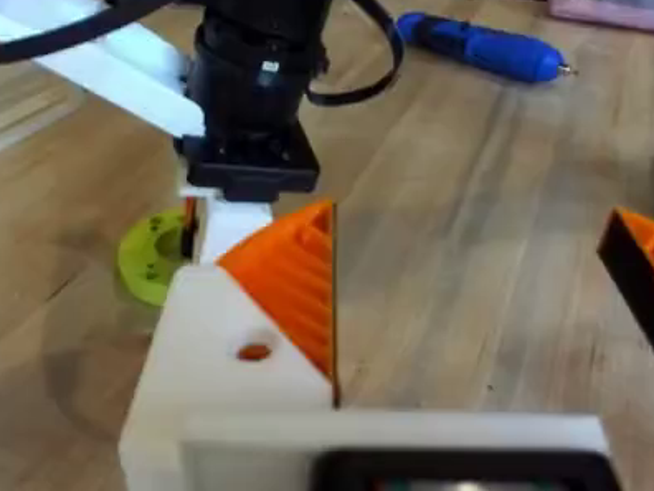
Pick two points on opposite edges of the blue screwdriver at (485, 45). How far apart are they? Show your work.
True size: about 4.3 cm
Opposite edges: (480, 67), (490, 28)
Size in the image = sqrt((490 - 480)^2 + (67 - 28)^2) = 40 px
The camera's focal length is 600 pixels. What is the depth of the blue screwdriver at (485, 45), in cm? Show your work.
Distance from the camera = focal length * true size / size in the image = 600 * 4.3 / 40 = 64.5 cm
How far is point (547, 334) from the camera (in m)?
0.38
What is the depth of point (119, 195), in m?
0.49
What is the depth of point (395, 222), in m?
0.47
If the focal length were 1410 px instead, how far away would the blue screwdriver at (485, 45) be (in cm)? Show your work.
Distance from the camera = focal length * true size / size in the image = 1410 * 4.3 / 40 = 151.6 cm
